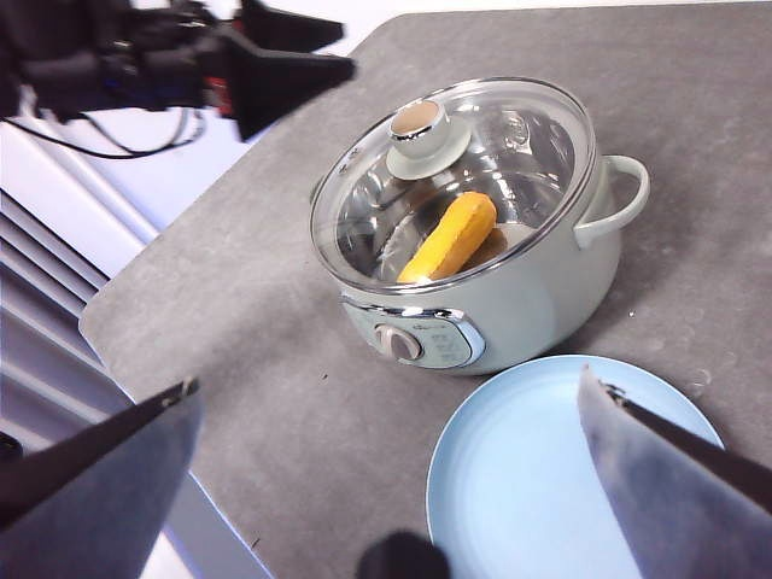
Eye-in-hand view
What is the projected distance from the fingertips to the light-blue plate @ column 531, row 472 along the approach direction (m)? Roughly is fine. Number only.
0.20
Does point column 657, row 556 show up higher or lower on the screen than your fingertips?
lower
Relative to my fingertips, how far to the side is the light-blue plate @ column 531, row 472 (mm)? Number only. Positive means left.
-99
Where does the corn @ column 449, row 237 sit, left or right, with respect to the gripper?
right
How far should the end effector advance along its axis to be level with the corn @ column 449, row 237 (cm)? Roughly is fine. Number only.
34
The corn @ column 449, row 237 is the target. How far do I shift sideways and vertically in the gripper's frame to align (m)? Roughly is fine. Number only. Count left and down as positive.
(-0.05, 0.06)
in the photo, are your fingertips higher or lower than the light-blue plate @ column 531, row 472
higher
